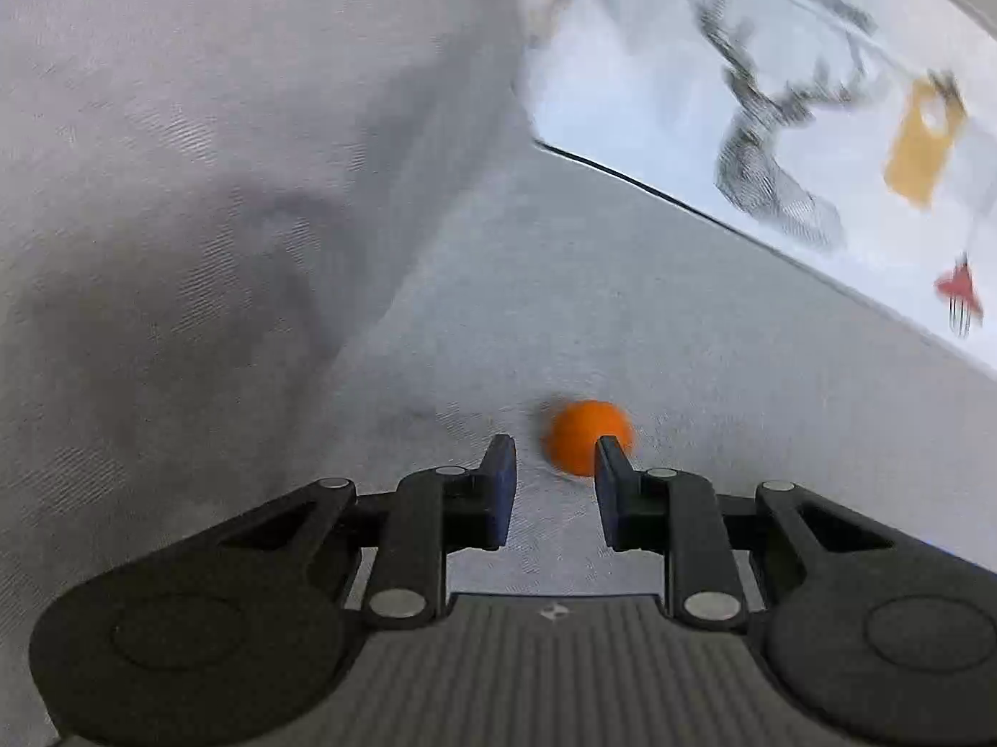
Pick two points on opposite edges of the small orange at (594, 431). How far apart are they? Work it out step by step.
True span ≈ 4.0 cm
Edges: (550, 457), (624, 414)
Apparent span = sqrt((624 - 550)^2 + (457 - 414)^2) = 86 px
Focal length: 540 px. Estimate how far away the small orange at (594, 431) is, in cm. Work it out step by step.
Distance from the camera = focal length * true span / apparent span = 540 * 4.0 / 86 = 25.1 cm
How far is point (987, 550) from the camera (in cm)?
28.2
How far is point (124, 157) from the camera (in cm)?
8.7
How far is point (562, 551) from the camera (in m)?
0.220
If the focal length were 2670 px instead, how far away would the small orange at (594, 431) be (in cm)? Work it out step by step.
Distance from the camera = focal length * true span / apparent span = 2670 * 4.0 / 86 = 124.2 cm
